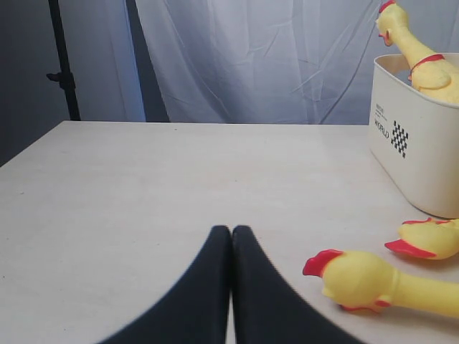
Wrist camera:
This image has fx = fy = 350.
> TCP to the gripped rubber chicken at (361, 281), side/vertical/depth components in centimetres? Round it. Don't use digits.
eleven centimetres right; thirteen centimetres down; fourteen centimetres forward
